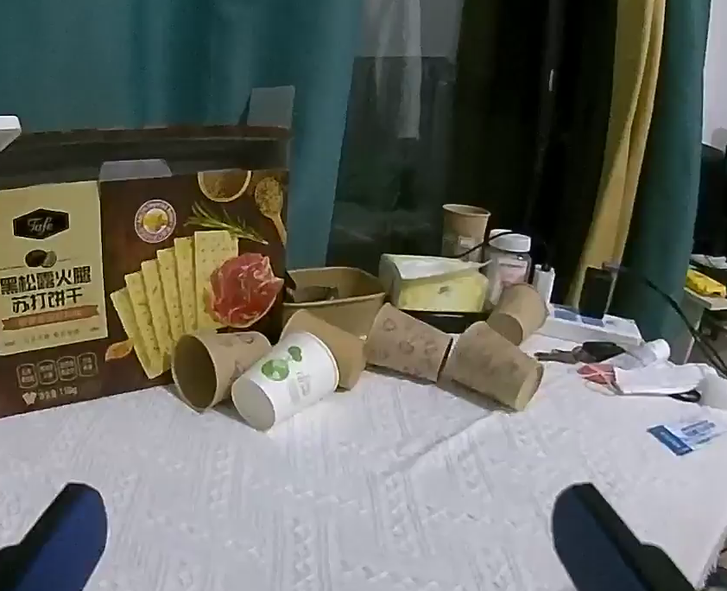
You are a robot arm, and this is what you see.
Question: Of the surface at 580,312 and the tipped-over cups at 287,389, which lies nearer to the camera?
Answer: the tipped-over cups at 287,389

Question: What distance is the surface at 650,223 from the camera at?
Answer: roughly 1109mm

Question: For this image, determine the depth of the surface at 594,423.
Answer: roughly 522mm

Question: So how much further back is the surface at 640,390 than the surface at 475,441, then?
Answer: roughly 101mm

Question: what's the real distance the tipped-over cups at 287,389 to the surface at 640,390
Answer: roughly 429mm

